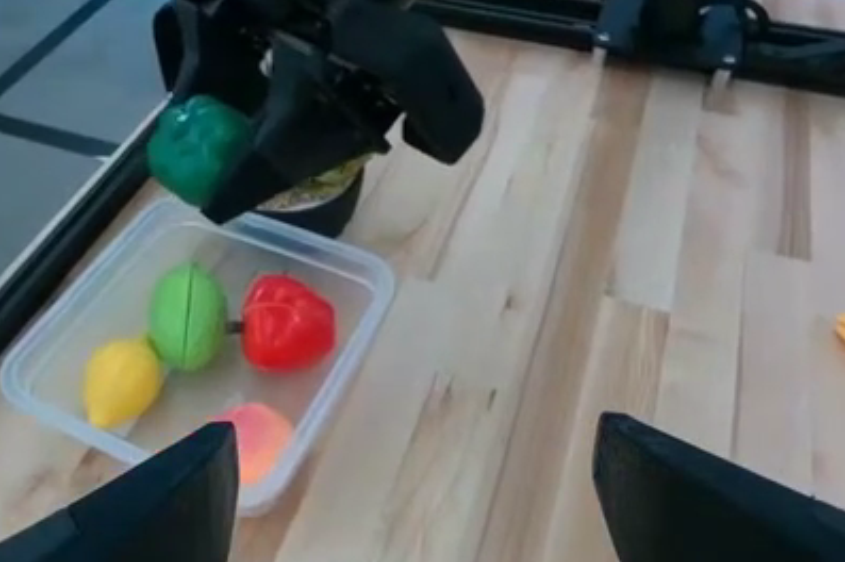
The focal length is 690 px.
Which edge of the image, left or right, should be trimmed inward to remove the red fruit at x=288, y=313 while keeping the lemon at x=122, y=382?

right

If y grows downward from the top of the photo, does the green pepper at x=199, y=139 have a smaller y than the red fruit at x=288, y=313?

yes

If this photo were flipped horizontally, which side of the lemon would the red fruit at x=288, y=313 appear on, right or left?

left

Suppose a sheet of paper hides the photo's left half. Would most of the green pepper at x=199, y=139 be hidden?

yes

